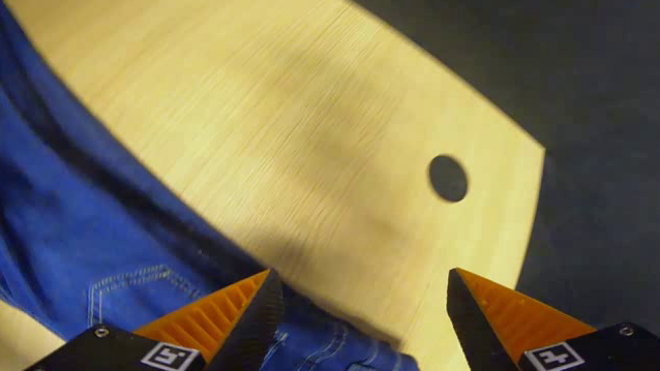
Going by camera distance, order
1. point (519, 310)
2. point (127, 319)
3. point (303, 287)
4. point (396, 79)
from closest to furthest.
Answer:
point (519, 310) < point (127, 319) < point (303, 287) < point (396, 79)

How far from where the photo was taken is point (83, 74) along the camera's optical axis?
22.6cm

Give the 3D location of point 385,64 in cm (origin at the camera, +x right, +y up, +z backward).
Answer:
(6.2, 15.4, -34.8)

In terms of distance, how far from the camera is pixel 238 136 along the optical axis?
0.881 feet

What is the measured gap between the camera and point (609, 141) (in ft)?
1.01

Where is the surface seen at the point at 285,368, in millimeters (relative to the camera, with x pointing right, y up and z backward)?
(-38, -164, -222)

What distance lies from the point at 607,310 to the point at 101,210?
59.6cm

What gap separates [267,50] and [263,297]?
26.6 centimetres

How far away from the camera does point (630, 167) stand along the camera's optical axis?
0.28 meters

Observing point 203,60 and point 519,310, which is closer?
point 519,310

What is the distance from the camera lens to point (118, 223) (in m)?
0.21

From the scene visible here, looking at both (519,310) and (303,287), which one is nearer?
(519,310)

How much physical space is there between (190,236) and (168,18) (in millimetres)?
243

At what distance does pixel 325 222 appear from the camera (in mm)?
276

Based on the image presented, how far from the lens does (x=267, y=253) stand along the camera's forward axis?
25.2cm

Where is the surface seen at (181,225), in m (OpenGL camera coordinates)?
(-0.113, -0.038, -0.234)

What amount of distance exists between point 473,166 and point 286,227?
0.23 m

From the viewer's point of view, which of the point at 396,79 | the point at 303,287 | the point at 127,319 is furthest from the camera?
the point at 396,79

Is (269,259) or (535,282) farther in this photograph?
(535,282)

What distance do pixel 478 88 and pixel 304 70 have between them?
0.764 feet

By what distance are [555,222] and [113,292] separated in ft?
1.67

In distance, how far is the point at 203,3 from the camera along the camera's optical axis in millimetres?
289

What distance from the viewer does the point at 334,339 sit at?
0.24 m
